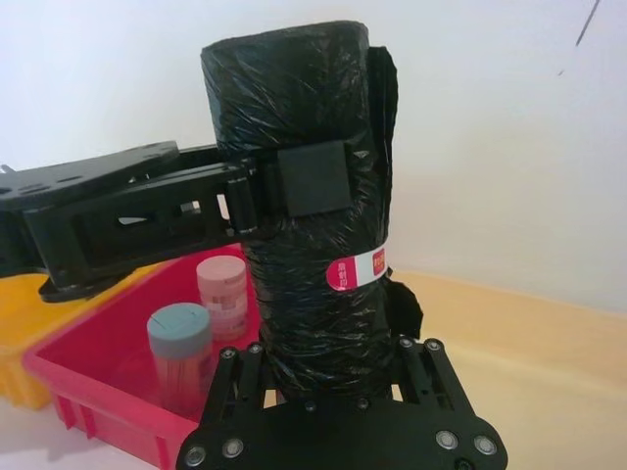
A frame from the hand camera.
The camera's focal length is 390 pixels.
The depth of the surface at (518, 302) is 386 millimetres.
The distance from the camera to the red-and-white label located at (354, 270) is 118 millimetres.
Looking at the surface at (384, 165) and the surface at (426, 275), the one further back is the surface at (426, 275).
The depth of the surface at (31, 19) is 522 millimetres.
